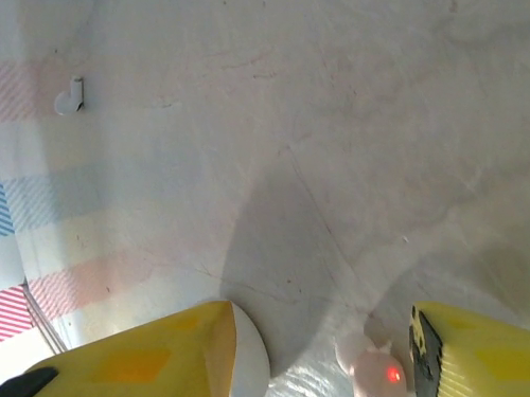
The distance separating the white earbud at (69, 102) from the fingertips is 248 millimetres.
